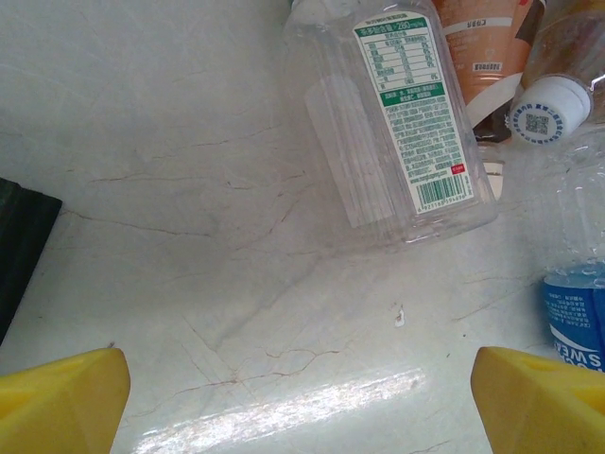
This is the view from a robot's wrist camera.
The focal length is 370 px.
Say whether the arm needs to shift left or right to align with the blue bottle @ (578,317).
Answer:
right
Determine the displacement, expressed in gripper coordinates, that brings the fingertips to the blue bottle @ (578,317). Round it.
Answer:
5 inches to the right, 2 inches down, 3 inches forward
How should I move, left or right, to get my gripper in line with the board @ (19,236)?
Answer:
left
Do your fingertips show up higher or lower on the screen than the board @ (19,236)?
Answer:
lower
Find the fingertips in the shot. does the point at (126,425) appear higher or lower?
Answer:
lower
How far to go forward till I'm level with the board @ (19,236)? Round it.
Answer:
around 2 inches
